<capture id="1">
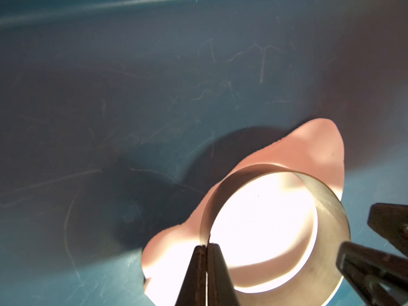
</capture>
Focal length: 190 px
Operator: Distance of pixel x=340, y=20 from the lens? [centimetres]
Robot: 13.3 cm
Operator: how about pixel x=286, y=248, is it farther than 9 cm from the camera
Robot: yes
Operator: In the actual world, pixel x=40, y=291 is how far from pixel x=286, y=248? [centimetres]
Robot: 14.8 cm
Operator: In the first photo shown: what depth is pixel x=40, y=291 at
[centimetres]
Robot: 10.4 cm
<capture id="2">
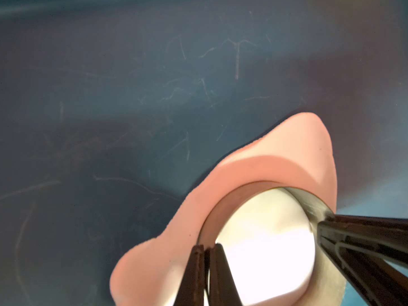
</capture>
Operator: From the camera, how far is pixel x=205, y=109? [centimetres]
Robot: 10.6 cm
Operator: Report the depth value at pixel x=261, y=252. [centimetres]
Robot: 10.7 cm
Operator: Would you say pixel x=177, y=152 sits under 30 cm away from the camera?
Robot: yes
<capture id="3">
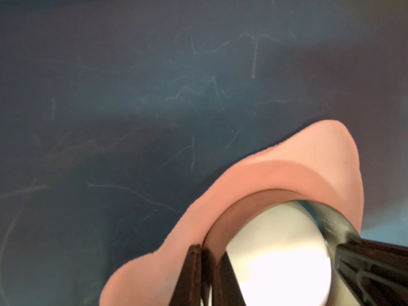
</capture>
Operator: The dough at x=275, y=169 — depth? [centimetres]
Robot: 10.3 cm
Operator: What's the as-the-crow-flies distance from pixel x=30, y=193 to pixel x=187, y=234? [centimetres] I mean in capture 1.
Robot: 8.5 cm
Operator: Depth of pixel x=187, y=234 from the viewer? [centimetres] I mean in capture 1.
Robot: 11.7 cm
